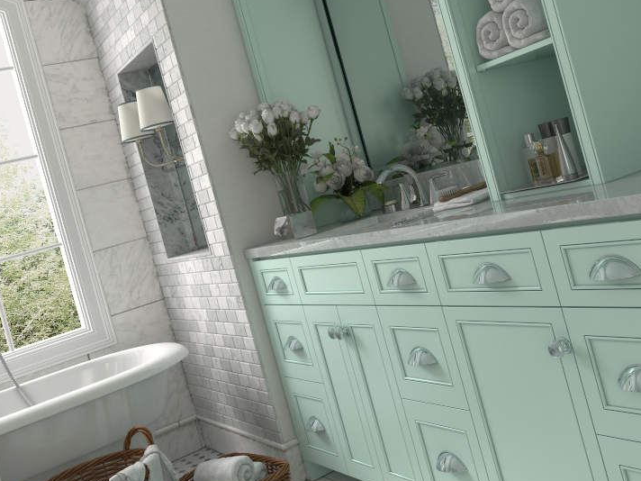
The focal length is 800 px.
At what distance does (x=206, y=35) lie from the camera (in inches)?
151

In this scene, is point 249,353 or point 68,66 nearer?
point 249,353

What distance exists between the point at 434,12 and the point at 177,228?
6.87 ft

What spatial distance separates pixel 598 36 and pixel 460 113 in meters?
1.10

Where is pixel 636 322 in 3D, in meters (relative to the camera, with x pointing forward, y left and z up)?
(1.90, -0.76, -0.20)

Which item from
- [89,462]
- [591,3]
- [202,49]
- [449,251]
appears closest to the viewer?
[591,3]

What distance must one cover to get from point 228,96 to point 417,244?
64.2 inches

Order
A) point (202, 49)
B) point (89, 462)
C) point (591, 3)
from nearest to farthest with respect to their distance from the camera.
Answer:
point (591, 3), point (89, 462), point (202, 49)

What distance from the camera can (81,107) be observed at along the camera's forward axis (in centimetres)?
473

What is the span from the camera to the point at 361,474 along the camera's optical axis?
3.42 metres

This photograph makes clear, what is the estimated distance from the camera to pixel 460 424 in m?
2.68

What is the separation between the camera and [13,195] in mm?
9370

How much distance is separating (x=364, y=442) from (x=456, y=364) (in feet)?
2.90

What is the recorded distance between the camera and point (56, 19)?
4.69m

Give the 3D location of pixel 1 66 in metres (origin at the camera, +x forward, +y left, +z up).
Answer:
(9.38, 3.71, 2.03)

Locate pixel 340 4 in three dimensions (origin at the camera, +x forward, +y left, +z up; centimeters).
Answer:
(387, -10, 117)

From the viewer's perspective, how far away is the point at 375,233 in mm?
2792

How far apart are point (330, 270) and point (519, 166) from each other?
0.89m

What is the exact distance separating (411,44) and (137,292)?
2319mm

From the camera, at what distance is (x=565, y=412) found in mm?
2223

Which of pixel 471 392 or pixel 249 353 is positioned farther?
pixel 249 353

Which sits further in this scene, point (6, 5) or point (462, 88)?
point (6, 5)

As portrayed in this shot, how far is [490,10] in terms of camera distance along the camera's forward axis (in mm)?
2653
